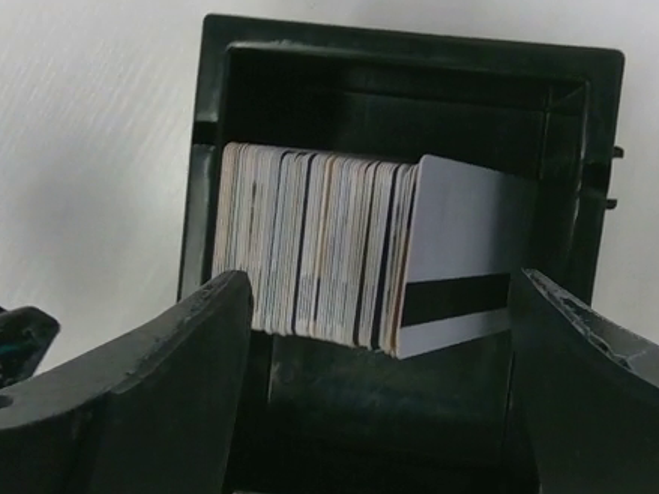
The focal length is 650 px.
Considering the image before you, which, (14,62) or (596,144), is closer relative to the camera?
(596,144)

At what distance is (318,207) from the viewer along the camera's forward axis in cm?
18.7

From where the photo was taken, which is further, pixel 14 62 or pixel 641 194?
pixel 14 62

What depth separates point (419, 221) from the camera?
0.179 metres

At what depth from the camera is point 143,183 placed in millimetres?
279

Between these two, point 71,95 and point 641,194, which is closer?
point 641,194

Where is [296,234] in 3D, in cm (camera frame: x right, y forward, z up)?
(-0.9, 19.0, 0.4)

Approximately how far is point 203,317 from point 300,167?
0.082 m

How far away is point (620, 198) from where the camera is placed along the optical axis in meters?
0.244

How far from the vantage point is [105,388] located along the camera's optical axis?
0.084 meters

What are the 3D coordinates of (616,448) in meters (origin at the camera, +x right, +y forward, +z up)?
(0.036, 0.081, -0.026)

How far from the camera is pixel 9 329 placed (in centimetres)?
20.3

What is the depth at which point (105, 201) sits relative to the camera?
28.3cm

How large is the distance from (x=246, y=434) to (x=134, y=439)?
18.7 centimetres

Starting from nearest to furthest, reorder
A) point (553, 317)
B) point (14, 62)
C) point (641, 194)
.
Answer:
1. point (553, 317)
2. point (641, 194)
3. point (14, 62)

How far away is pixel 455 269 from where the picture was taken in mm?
198

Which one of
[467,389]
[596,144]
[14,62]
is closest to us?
[596,144]

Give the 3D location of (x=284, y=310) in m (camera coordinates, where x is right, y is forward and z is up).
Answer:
(-0.013, 0.193, -0.018)

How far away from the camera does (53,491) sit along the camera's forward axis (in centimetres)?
6.5

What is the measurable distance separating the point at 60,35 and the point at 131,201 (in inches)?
3.00

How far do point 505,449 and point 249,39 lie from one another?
0.611 ft

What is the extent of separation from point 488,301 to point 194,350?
0.134m

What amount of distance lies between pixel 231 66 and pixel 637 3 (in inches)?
6.26
